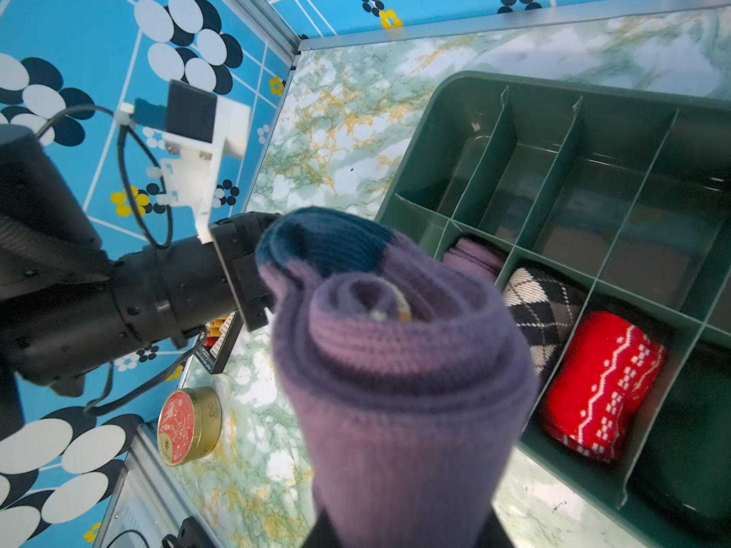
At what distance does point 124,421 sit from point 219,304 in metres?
0.555

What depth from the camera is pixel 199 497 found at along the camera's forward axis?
0.229ft

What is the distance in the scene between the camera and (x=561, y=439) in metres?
0.202

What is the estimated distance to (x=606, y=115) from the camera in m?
0.213

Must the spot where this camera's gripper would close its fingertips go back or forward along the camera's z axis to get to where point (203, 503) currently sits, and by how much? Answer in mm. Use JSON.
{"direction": "back", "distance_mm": 24}

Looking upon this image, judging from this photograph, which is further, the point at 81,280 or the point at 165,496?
the point at 165,496

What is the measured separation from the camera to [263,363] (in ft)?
1.545

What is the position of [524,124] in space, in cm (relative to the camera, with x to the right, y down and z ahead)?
(15.2, -13.4, 27.3)

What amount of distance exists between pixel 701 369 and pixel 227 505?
0.999ft

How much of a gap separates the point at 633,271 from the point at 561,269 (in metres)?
0.073

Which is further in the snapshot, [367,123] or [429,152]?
[367,123]

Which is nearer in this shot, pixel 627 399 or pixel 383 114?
pixel 627 399

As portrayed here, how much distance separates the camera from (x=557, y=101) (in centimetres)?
22.8

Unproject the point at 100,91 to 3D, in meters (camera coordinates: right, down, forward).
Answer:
(-0.361, -0.237, 0.462)

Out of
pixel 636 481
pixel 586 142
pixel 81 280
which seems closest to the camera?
pixel 81 280

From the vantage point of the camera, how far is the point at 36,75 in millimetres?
422

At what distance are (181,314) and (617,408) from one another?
0.294 m

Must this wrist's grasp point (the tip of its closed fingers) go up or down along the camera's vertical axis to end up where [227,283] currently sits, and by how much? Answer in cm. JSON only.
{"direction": "up", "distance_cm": 4.3}

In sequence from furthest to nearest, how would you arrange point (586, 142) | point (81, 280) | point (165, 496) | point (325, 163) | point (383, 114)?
point (165, 496)
point (325, 163)
point (383, 114)
point (586, 142)
point (81, 280)

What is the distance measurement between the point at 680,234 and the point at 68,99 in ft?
2.305

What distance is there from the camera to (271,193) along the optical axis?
533 mm

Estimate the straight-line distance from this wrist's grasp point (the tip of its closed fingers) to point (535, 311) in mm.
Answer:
172

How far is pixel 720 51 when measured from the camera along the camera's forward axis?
0.221 metres

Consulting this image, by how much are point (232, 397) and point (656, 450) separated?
50.8cm

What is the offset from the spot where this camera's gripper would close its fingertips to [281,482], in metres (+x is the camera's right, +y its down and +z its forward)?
(-0.114, 0.201, 0.317)

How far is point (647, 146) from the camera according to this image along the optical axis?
0.704 ft

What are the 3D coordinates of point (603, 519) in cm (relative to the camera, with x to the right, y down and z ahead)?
(5.1, 5.0, 6.2)
